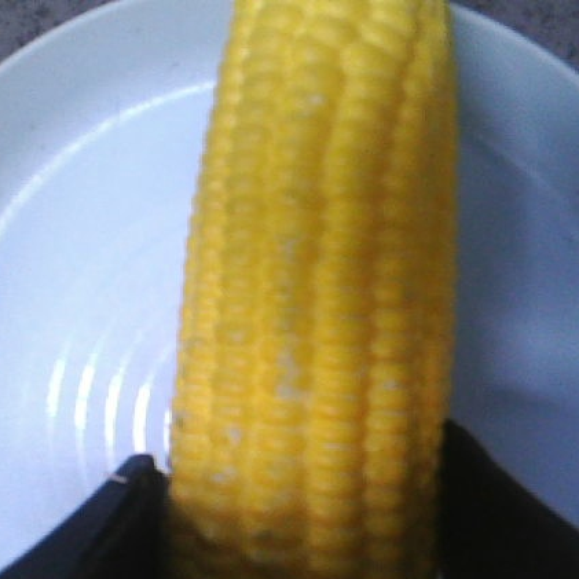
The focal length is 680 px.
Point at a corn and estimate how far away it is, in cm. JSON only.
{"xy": [318, 319], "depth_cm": 9.8}
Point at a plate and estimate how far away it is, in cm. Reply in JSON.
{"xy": [18, 257], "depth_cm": 15.6}
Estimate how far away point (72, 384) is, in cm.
15.5
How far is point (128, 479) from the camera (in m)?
0.105
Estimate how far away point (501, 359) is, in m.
0.143
